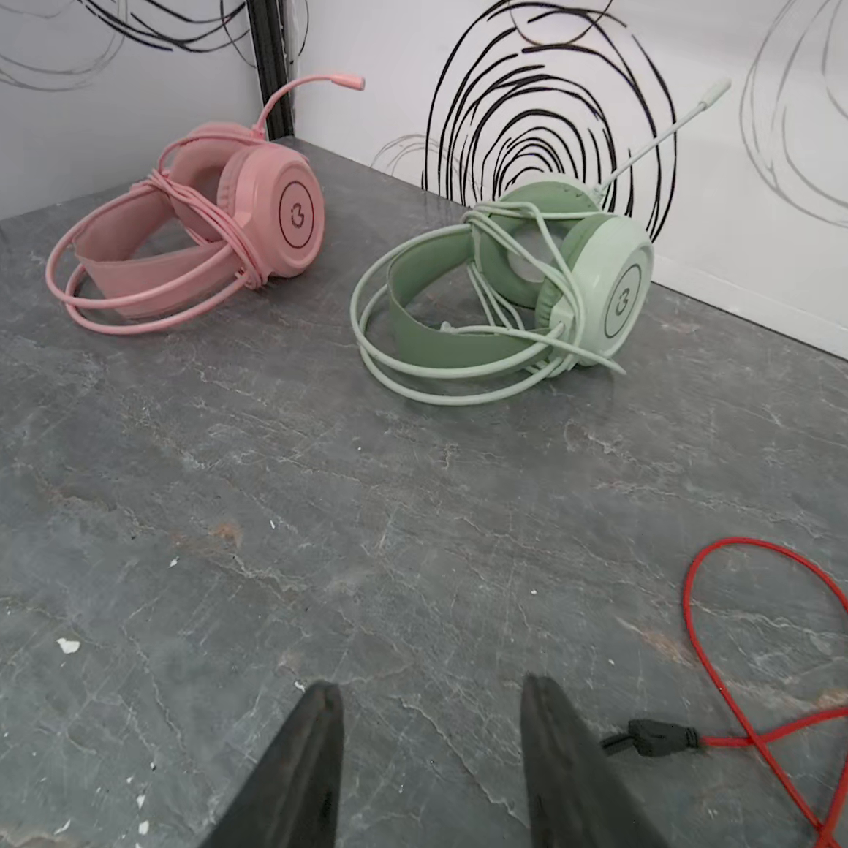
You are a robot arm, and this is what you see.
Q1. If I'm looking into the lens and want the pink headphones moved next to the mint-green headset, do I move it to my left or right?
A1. left

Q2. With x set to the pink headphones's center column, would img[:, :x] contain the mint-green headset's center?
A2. no

